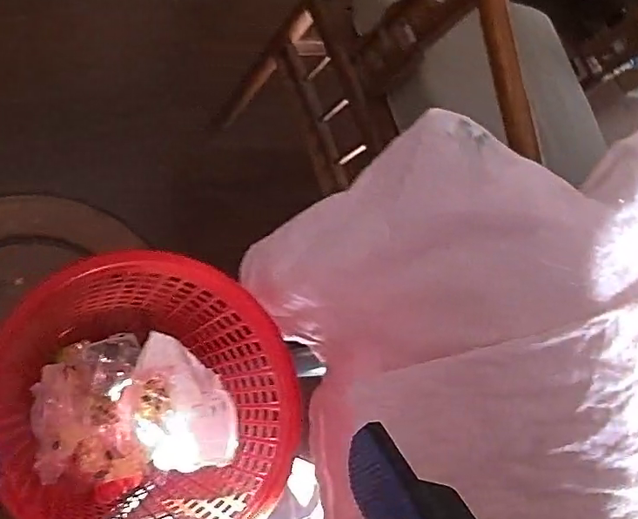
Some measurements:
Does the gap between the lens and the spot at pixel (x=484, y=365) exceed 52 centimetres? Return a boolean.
False
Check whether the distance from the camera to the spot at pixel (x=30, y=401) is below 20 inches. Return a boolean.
True
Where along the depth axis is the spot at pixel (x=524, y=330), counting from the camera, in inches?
9.8 inches
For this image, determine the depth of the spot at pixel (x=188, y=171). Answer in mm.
1007 millimetres
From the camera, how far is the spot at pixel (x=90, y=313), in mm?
381 millimetres
